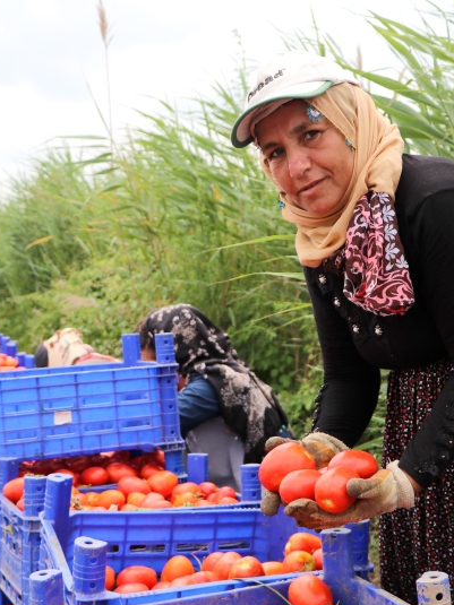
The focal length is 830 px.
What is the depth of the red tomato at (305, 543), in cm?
226.6
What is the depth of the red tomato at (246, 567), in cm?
212.9
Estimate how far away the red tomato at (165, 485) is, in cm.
311.9
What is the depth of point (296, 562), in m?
2.13
